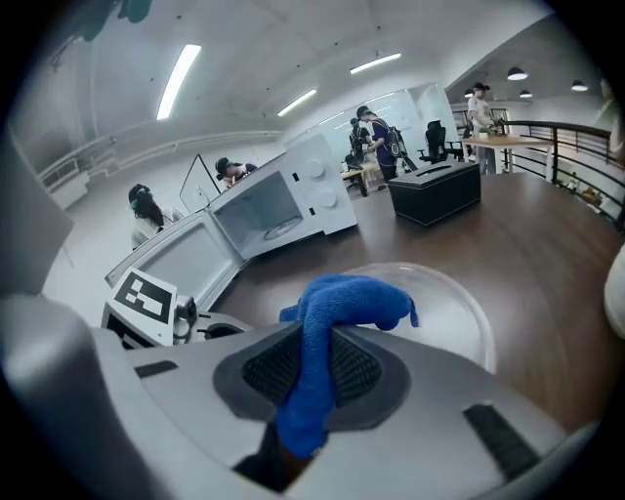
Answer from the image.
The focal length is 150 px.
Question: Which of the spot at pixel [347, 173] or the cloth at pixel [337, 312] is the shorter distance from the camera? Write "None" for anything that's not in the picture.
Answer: the cloth at pixel [337, 312]

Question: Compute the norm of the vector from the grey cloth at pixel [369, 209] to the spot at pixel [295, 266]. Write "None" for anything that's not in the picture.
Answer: None

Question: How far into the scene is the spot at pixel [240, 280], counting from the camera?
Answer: 45.3 centimeters

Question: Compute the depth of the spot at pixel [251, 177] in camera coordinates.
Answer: 37.2 centimeters

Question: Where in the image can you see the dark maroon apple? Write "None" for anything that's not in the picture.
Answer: None

